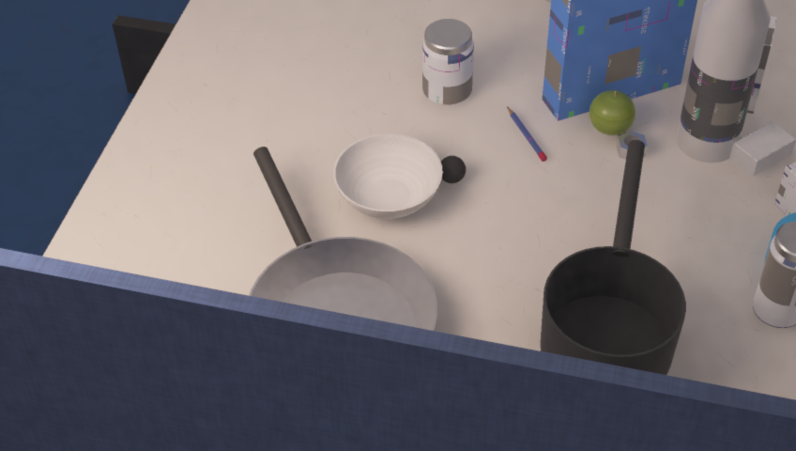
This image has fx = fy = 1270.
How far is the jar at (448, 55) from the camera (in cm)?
188.3
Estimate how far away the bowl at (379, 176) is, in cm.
174.0
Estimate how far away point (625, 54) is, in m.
1.83
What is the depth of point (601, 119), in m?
1.81
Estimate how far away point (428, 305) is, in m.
1.60
